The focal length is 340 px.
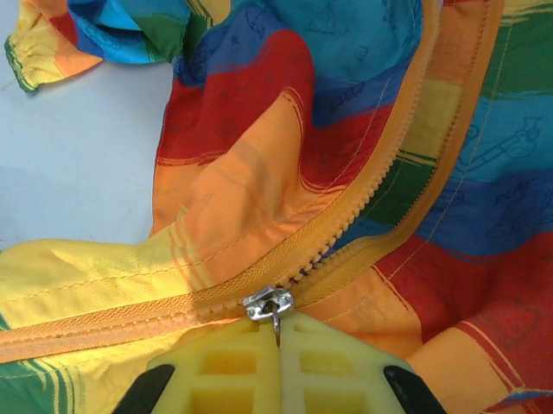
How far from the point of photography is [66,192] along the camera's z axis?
31.2 cm

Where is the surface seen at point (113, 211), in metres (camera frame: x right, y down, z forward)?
(-0.136, 0.004, 0.286)

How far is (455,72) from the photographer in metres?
0.196

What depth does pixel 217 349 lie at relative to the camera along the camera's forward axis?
2.79 inches

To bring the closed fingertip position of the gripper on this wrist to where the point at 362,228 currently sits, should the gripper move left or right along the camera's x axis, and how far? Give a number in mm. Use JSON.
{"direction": "right", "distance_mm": 44}

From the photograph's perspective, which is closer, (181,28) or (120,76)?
(181,28)

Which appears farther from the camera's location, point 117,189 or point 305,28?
point 117,189

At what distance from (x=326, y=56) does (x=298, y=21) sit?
1.31 inches

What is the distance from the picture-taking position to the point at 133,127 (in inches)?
11.74

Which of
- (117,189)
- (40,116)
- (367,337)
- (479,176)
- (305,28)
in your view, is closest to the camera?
(367,337)

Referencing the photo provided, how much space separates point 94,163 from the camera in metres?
0.306

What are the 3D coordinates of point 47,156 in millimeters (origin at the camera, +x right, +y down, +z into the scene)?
(-225, -50, 333)

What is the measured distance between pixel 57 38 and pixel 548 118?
43.0 centimetres

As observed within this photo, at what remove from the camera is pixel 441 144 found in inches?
7.31

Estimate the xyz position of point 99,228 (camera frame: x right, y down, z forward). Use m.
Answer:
(-0.149, 0.019, 0.288)

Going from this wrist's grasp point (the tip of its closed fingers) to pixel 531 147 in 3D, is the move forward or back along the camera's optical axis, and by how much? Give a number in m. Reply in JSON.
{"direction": "forward", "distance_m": 0.074}

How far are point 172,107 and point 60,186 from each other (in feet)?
0.529

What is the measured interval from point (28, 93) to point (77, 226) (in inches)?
7.28

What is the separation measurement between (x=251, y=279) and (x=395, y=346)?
2.91 inches

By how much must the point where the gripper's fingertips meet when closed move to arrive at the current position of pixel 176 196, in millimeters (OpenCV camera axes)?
(-67, -41, 132)

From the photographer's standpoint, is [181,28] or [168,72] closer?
[181,28]

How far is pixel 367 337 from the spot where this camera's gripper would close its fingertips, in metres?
0.070

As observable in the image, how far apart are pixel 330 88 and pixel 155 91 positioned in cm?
16.7

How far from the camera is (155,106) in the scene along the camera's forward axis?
294 millimetres

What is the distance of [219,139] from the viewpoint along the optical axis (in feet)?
0.711

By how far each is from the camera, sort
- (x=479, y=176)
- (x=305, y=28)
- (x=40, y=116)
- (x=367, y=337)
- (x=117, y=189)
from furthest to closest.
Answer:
(x=40, y=116), (x=117, y=189), (x=305, y=28), (x=479, y=176), (x=367, y=337)

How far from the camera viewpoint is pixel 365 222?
176 millimetres
